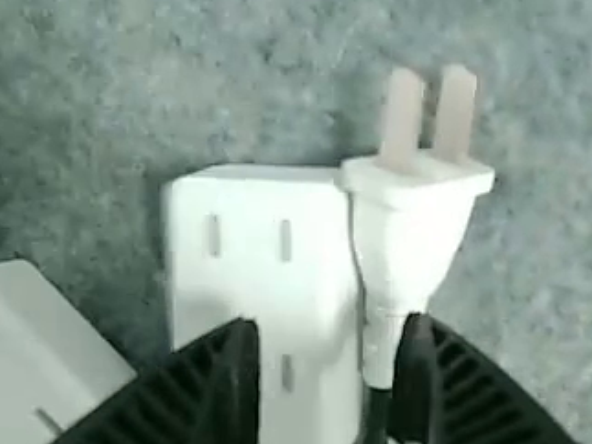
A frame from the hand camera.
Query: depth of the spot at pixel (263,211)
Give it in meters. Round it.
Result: That's 0.13 meters.
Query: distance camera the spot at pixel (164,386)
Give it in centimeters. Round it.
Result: Roughly 11 centimeters.
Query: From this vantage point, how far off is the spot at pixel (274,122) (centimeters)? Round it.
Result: 14 centimeters, roughly.
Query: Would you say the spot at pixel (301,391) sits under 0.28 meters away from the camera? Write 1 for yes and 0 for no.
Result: 1
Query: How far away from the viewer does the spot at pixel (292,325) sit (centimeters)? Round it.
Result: 14 centimeters from the camera.
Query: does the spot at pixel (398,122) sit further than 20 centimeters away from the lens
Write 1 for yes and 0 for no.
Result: 0
